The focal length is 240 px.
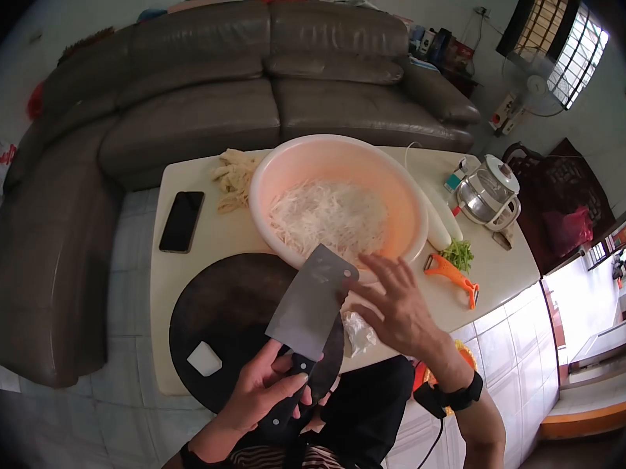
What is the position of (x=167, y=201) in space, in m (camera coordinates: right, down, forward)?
(-0.364, -0.088, 0.520)

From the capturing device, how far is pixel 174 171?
0.562 m

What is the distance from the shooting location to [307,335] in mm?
293

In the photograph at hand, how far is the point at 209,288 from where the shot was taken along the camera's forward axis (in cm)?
39.9

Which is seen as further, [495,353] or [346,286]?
[495,353]

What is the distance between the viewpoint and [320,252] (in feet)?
1.256

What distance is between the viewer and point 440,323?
1.540ft

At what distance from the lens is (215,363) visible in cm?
30.9

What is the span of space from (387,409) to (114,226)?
4.525 ft

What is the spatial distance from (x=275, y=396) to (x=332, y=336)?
0.180 metres

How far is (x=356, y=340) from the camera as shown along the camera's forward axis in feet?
1.362

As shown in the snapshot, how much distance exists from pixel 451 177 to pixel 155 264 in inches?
33.92

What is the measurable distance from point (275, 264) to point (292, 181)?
0.722 feet

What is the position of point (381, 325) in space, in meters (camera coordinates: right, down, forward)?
(0.089, 0.118, 0.287)

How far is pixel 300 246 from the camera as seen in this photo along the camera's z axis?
48.0 centimetres

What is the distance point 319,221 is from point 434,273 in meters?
0.299

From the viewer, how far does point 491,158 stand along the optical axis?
0.537 m

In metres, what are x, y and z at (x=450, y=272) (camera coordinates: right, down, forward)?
(0.326, 0.087, 0.500)

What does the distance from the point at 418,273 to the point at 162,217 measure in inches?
24.52
